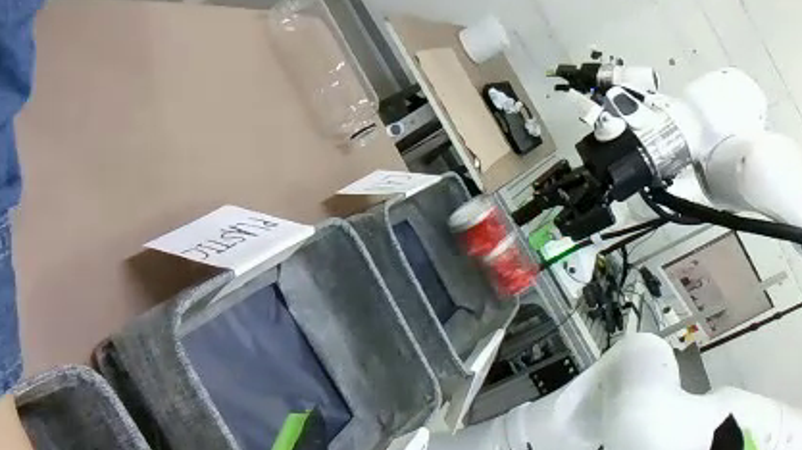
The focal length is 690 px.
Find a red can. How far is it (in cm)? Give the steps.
Position in the image: (502, 252)
Opposite edges: (478, 261), (515, 231)
Size in pixels = √((515 - 478)² + (261 - 231)²) = 48 px
True size ≈ 7.1 cm
Distance from the camera = focal length × true size / size in pixels = 690 × 7.1 / 48 = 102.1 cm
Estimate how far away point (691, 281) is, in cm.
284.1
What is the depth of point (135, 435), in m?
0.393
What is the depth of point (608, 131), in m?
0.777
